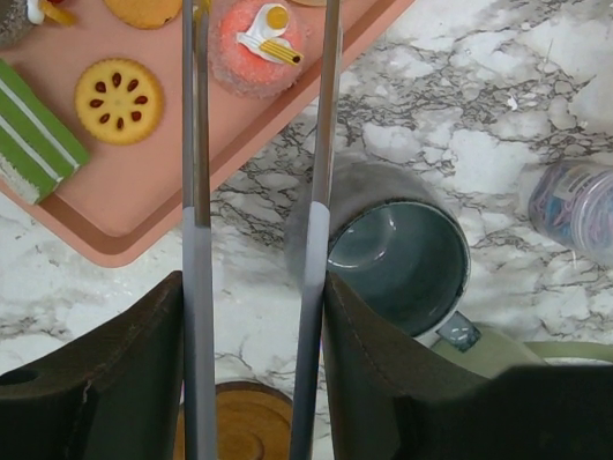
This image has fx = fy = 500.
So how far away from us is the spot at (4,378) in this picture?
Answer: 2.8 in.
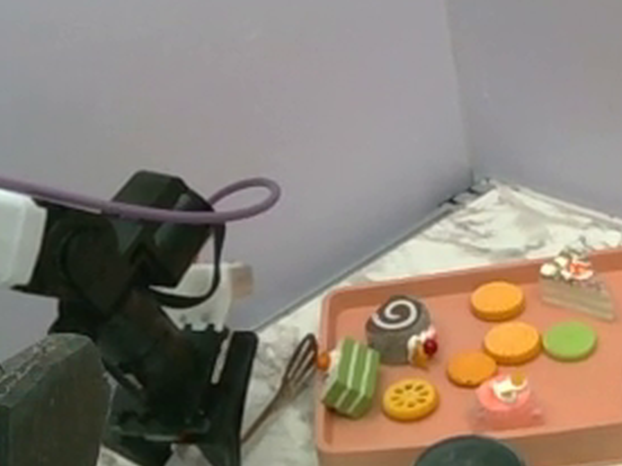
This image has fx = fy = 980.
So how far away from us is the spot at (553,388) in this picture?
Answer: 30.4 in.
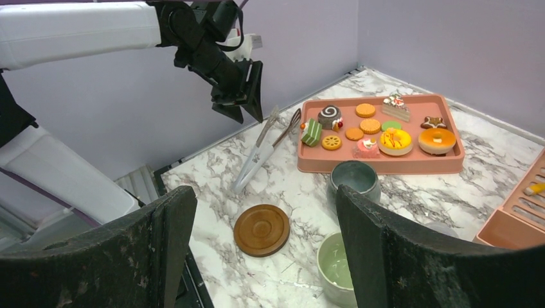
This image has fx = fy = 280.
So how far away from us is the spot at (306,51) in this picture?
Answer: 32.1 in.
